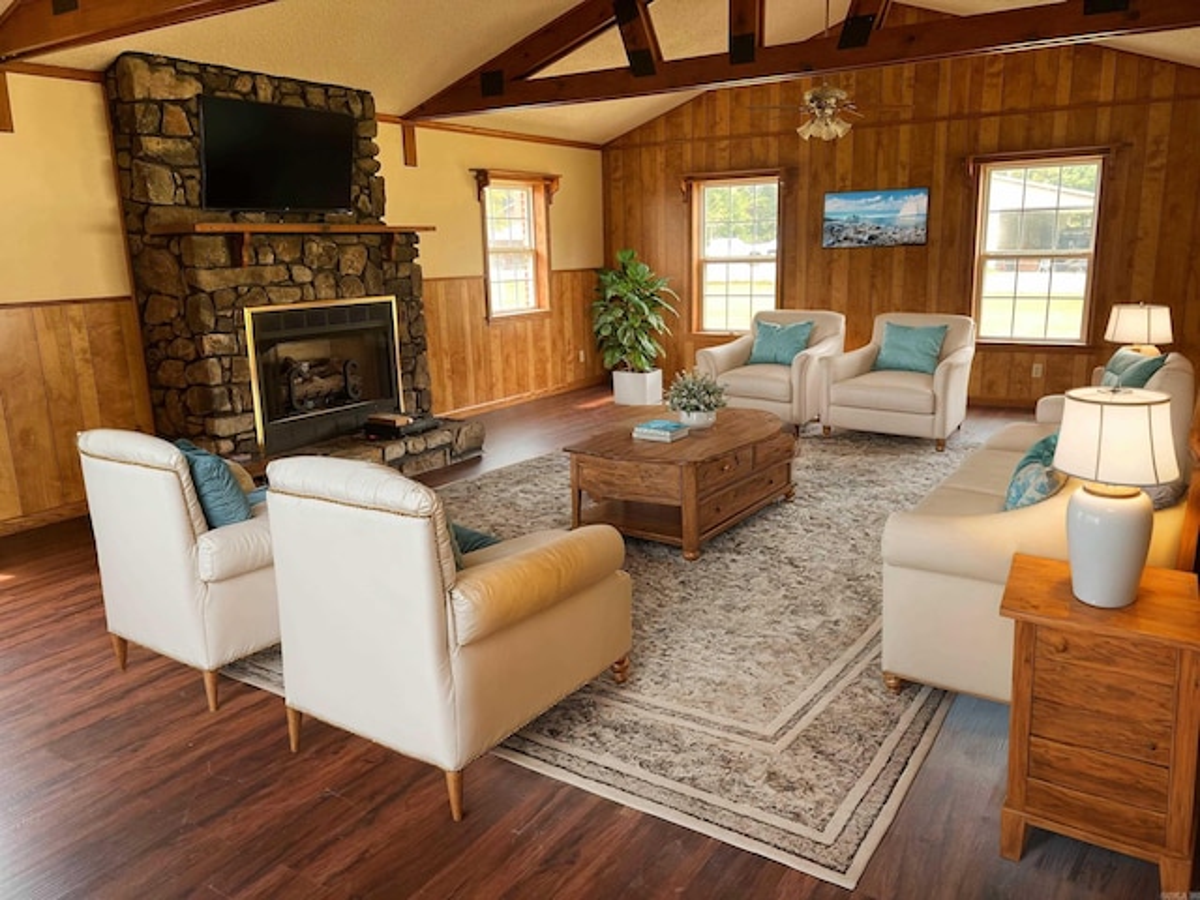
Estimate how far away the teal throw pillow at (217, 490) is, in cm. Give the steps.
Edges: (185, 439), (221, 527)
Physical size ≈ 31.4 cm
Size in pixels = √((221 - 185)² + (527 - 439)²) = 95 px
Focal length ≈ 900 px
Depth = focal length · physical size / size in pixels = 900 · 31.4 / 95 = 297.5 cm
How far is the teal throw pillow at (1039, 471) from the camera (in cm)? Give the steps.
Edges: (1056, 432), (1005, 510)
Physical size ≈ 30.0 cm
Size in pixels = √((1056 - 1005)² + (510 - 432)²) = 93 px
Depth = focal length · physical size / size in pixels = 900 · 30.0 / 93 = 290.3 cm
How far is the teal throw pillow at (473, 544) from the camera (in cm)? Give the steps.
Edges: (451, 539), (500, 539)
Physical size ≈ 16.6 cm
Size in pixels = 500 - 451 = 49 px
Depth = focal length · physical size / size in pixels = 900 · 16.6 / 49 = 304.9 cm
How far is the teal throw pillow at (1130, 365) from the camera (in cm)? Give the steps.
Edges: (1103, 366), (1160, 369)
Physical size ≈ 26.3 cm
Size in pixels = √((1160 - 1103)² + (369 - 366)²) = 57 px
Depth = focal length · physical size / size in pixels = 900 · 26.3 / 57 = 415.3 cm
